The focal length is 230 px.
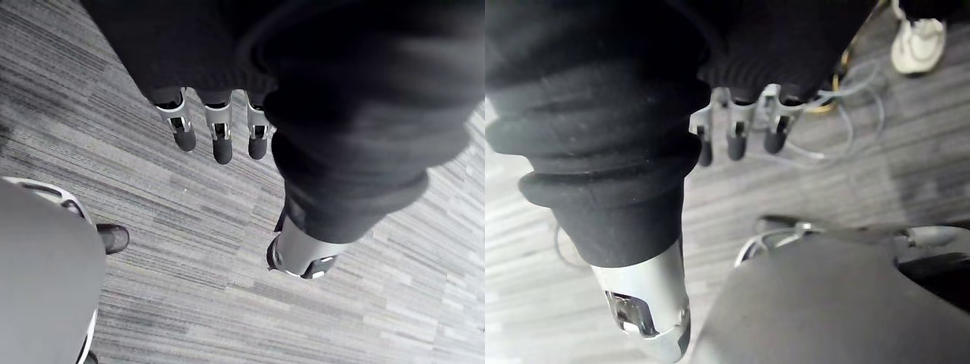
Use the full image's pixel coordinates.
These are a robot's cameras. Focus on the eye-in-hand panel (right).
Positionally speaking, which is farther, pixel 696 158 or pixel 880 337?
pixel 880 337

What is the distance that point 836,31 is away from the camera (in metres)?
0.062

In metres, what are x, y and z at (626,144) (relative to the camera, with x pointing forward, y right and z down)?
(0.049, -0.021, -0.010)

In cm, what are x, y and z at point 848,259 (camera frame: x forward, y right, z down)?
(18.4, 10.1, 5.5)

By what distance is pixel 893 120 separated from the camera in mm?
521

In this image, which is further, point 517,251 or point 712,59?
point 517,251

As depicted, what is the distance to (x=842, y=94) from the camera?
1.815 ft

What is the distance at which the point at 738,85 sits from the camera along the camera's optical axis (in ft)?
0.244

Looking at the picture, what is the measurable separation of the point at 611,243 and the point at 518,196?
952mm

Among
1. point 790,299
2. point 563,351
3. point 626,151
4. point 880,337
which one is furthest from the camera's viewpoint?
point 563,351

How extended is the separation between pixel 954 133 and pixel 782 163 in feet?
1.200

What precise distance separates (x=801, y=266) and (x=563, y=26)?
0.654 feet

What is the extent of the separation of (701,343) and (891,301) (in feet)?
0.385

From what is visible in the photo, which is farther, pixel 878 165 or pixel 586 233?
pixel 878 165

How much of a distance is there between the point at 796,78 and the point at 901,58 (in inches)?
25.29

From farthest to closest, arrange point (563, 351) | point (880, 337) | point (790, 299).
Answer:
point (563, 351), point (790, 299), point (880, 337)

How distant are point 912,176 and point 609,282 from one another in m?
0.618

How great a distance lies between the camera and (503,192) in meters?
0.776

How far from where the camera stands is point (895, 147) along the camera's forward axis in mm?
510

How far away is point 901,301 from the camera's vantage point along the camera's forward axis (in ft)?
0.433

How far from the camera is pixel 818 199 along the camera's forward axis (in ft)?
1.736

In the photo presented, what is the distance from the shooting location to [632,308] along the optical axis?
7.2 cm

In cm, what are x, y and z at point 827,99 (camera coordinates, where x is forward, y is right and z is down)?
(55.3, 25.3, -22.1)
